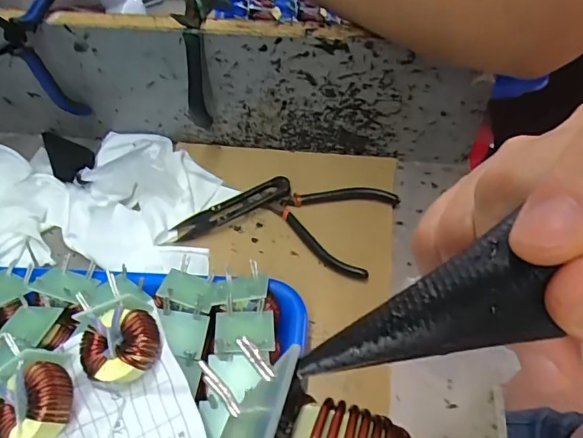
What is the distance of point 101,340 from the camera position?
0.265 metres

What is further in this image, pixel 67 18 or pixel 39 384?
pixel 67 18

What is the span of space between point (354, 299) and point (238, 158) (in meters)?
0.183

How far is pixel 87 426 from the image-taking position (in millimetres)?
258

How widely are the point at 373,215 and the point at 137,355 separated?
0.228 m

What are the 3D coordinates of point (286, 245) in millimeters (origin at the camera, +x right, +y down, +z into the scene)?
(-4, 21, 393)

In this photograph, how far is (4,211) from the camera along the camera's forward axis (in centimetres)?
39.3

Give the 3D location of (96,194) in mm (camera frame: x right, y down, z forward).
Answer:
(-165, -20, 415)

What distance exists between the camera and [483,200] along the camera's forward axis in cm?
11.5

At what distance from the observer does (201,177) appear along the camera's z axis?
428 mm

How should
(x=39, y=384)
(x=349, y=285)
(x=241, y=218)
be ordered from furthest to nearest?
(x=241, y=218) > (x=349, y=285) > (x=39, y=384)

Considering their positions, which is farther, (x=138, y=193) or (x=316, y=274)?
(x=138, y=193)

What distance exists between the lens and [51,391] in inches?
9.59

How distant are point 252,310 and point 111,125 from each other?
0.254 m

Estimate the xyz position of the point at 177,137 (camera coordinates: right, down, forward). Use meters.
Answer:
(-0.108, -0.077, 0.463)

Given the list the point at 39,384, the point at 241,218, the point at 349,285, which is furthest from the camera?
the point at 241,218

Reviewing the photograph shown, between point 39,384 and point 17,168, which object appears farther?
point 17,168

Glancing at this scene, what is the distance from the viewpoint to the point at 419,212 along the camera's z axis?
1.348 feet

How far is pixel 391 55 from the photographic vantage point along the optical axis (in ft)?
1.193

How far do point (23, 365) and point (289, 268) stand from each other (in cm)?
19.1

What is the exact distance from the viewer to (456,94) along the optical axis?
15.08 inches

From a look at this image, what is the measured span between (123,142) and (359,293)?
0.837 ft
